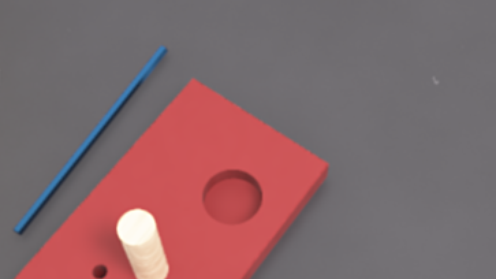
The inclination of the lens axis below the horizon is 62 deg.
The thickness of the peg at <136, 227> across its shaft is 10 mm.
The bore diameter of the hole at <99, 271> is 5 mm.
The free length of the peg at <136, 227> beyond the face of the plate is 34 mm.
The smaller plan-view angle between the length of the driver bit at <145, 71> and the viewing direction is 34 deg.
